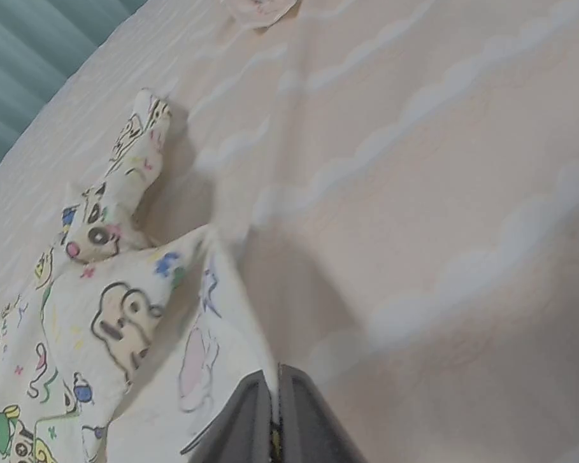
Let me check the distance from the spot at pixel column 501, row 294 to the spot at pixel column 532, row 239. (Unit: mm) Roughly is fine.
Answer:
Approx. 23 mm
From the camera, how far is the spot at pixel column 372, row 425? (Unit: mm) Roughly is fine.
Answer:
Approx. 105 mm
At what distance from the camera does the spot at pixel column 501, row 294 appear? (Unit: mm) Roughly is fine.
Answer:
Approx. 102 mm
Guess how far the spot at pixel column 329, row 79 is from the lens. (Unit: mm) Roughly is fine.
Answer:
Approx. 196 mm
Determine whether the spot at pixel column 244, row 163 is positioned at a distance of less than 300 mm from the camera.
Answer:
Yep
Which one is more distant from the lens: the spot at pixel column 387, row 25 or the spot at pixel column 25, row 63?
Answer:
The spot at pixel column 25, row 63
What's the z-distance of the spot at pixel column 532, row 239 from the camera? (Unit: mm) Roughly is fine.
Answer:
Approx. 103 mm
